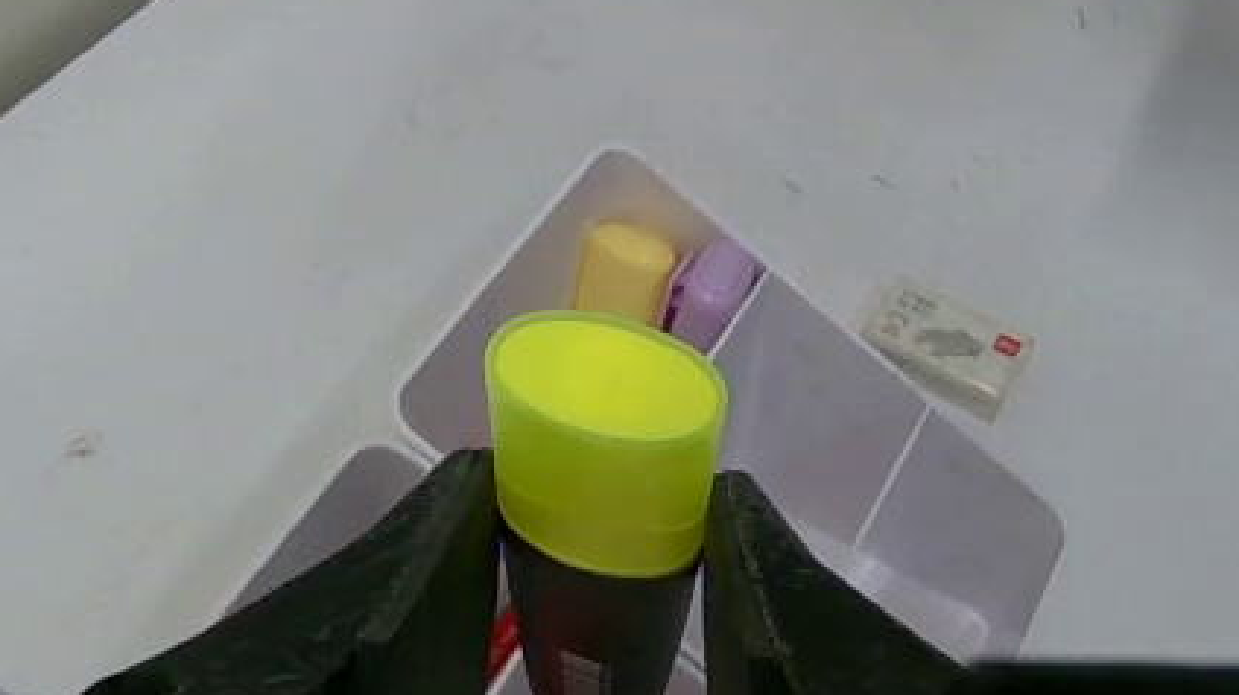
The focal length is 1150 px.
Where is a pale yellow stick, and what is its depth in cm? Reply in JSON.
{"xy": [623, 267], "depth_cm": 29.2}
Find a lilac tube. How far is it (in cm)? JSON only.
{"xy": [714, 281], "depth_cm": 28.0}
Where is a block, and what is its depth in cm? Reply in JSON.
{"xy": [606, 445], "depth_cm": 12.7}
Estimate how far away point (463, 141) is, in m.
0.47
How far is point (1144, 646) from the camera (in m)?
0.36
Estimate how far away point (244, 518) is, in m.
0.37
